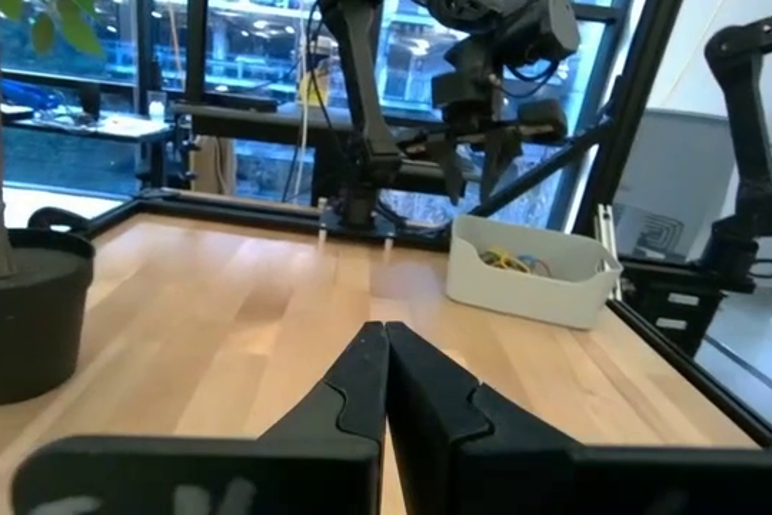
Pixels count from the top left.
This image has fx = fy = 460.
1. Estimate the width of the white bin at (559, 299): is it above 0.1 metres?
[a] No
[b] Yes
b
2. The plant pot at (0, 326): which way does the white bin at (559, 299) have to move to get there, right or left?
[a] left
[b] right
a
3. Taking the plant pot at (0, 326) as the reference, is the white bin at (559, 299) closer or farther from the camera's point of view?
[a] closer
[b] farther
b
